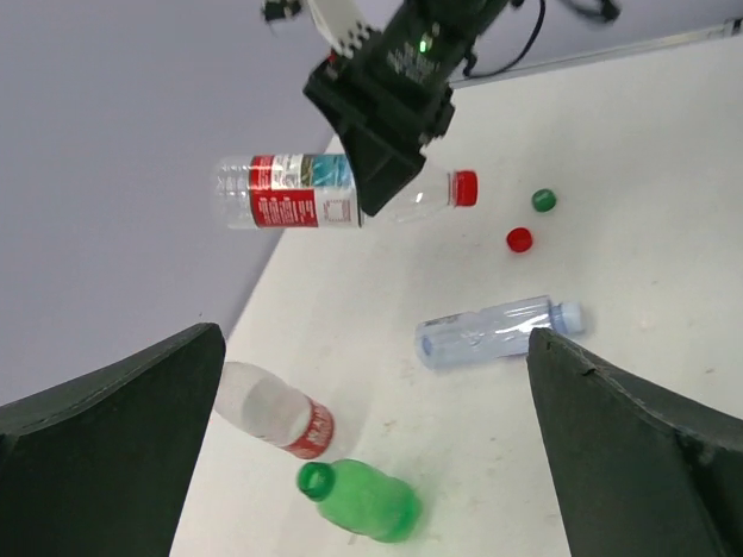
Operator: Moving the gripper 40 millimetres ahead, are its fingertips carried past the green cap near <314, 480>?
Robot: Nope
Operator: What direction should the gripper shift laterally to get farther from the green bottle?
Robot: right
